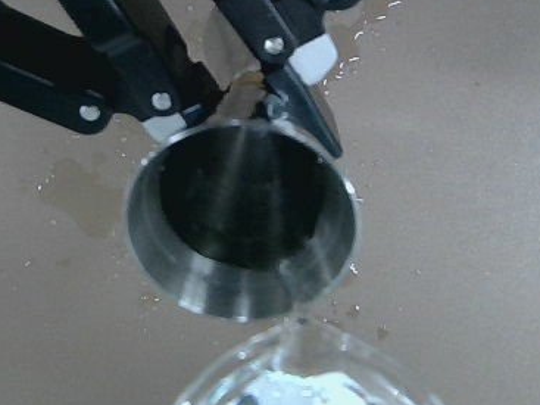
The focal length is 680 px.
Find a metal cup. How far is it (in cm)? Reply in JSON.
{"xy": [240, 212], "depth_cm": 16.8}
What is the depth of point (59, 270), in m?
0.387
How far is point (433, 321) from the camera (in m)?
0.403
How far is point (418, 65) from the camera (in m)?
0.365
